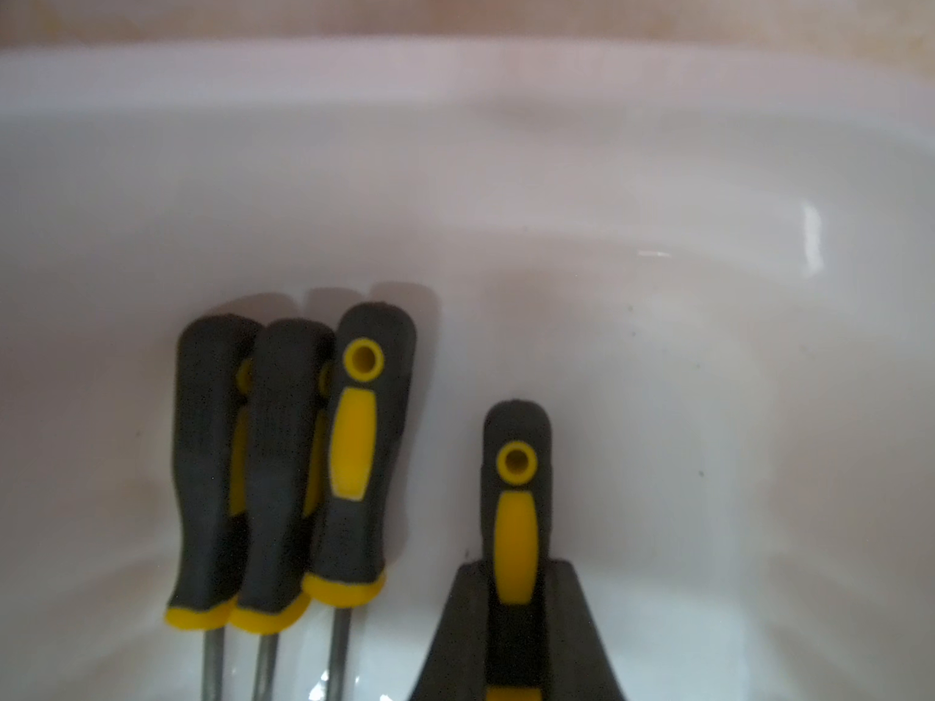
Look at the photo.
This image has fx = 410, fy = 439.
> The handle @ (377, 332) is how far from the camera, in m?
It's about 0.09 meters away.
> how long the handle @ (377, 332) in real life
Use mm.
I make the handle @ (377, 332) about 63 millimeters.
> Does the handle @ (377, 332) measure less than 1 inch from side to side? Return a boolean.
true
